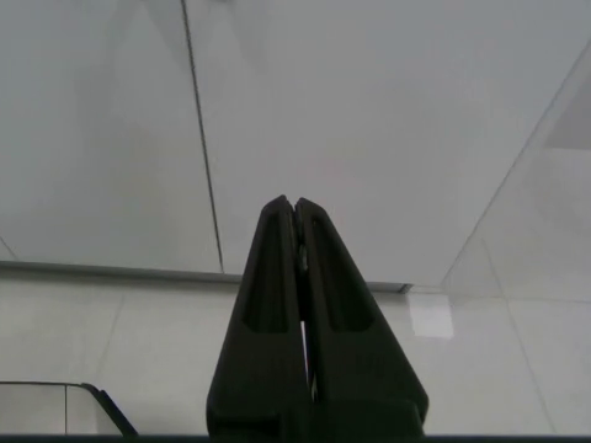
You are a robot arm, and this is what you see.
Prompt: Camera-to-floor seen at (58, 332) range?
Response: 73.4 cm.

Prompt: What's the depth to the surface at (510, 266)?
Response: 87.4 cm.

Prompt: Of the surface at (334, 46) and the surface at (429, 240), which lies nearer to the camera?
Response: The surface at (334, 46).

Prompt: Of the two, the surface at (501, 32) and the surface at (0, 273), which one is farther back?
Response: The surface at (0, 273).

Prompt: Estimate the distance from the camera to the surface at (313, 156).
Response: 50.2 cm.

